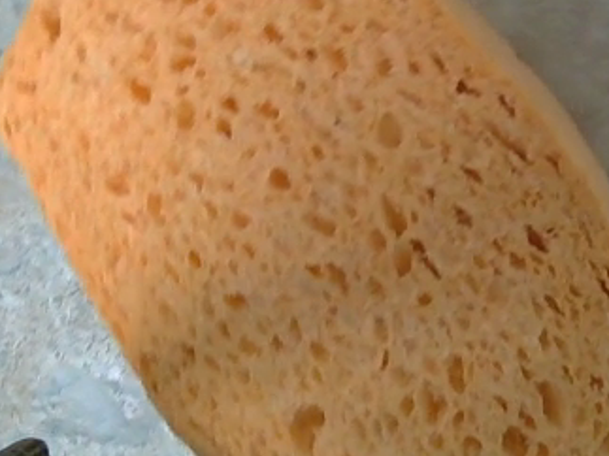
How far back from the lens is point [34, 114]? Reply in plain English.
Roughly 110 millimetres from the viewpoint.
I'd like the distance from the camera to the orange sponge at [393, 274]. Reply in plain English.
Roughly 86 millimetres.
Can you tell how far point [319, 372] is from the camera? Reply in plain English.
92 millimetres.
Point [266, 89] is how far from the camera? Reply in plain English.
Maybe 91 millimetres.
Distance of point [349, 187] from the lens? Reply in plain English.
Roughly 87 millimetres.
